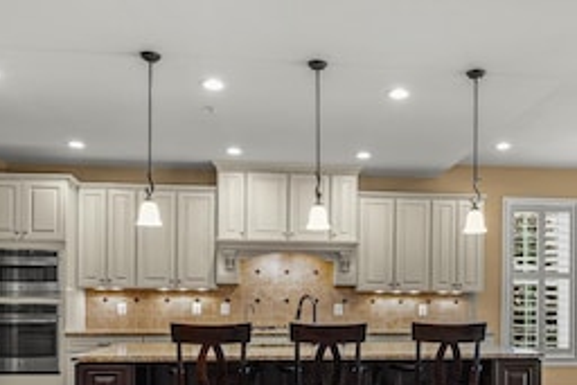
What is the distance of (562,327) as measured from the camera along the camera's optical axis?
7231mm

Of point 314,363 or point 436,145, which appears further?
point 436,145

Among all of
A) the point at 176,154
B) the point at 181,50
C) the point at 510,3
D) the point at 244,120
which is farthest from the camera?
the point at 176,154

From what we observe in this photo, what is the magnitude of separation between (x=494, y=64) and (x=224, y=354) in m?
2.53

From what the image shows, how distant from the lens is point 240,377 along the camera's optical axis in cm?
370

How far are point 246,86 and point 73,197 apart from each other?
2996mm

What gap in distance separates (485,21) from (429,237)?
148 inches

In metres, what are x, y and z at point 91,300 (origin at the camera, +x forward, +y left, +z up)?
(7.13, 2.13, -1.21)

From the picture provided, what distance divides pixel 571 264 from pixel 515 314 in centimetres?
92

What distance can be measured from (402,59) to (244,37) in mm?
1009

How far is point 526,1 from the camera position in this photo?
11.2ft

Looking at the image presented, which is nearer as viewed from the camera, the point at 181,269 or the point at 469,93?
the point at 469,93

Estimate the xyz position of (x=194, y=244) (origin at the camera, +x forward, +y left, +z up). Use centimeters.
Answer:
(696, 97, -58)

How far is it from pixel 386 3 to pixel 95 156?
4.41 metres

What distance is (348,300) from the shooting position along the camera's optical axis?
23.7ft

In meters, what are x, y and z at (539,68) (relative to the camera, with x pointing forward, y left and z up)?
(4.31, -1.68, 0.80)

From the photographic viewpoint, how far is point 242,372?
3.40 metres

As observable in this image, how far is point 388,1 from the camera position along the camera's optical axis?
3.45 m

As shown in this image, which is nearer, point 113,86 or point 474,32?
point 474,32

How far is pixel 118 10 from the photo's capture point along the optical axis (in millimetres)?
3672

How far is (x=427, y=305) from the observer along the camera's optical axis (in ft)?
23.7

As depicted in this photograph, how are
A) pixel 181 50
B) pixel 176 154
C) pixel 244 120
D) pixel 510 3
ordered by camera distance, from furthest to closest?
1. pixel 176 154
2. pixel 244 120
3. pixel 181 50
4. pixel 510 3

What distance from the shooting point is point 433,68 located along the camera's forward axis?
436 centimetres
